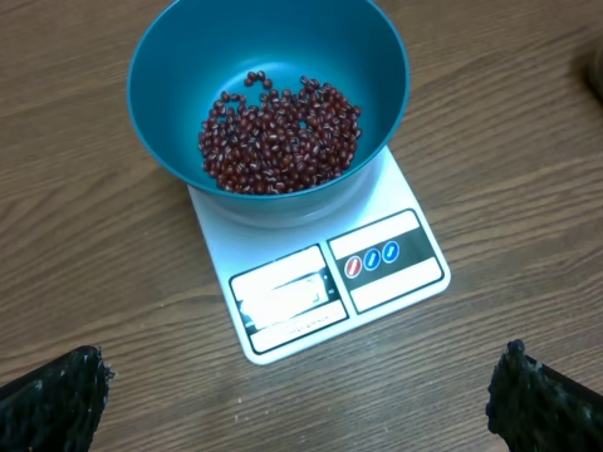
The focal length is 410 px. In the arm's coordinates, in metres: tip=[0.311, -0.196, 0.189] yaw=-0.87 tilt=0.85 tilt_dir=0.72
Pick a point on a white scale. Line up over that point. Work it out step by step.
White scale: at (329, 283)
Going straight down, the gripper lands at: (306, 385)
Error right in the image: about 0.015 m
Error up in the image: about 0.066 m
Image right, in the arm's axes = (cos(yaw), sin(yaw)) = (cos(-0.87), sin(-0.87)) = (0.645, -0.764)
Image up, in the arm's axes = (-sin(yaw), cos(yaw)) = (0.764, 0.645)
Move = error right * image right + error up * image up = 0.015 * (0.645, -0.764) + 0.066 * (0.764, 0.645) = (0.060, 0.031) m
New position = tip + move = (0.311, -0.196) + (0.060, 0.031) = (0.371, -0.165) m
Distance to move = sqrt(0.060^2 + 0.031^2) = 0.068 m
Lined up already (within 0.02 m)? 0.068 >= 0.02, so no
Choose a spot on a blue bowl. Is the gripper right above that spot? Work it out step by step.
Blue bowl: at (167, 87)
Going straight down, the gripper lands at: (306, 385)
Error right in the image: about -0.094 m
Error up in the image: about 0.184 m
Image right, in the arm's axes = (cos(yaw), sin(yaw)) = (cos(-0.87), sin(-0.87)) = (0.645, -0.764)
Image up, in the arm's axes = (-sin(yaw), cos(yaw)) = (0.764, 0.645)
Move = error right * image right + error up * image up = -0.094 * (0.645, -0.764) + 0.184 * (0.764, 0.645) = (0.080, 0.190) m
New position = tip + move = (0.311, -0.196) + (0.080, 0.190) = (0.391, -0.006) m
Distance to move = sqrt(0.080^2 + 0.190^2) = 0.206 m
Lined up (within 0.02 m)? 0.206 >= 0.02, so no
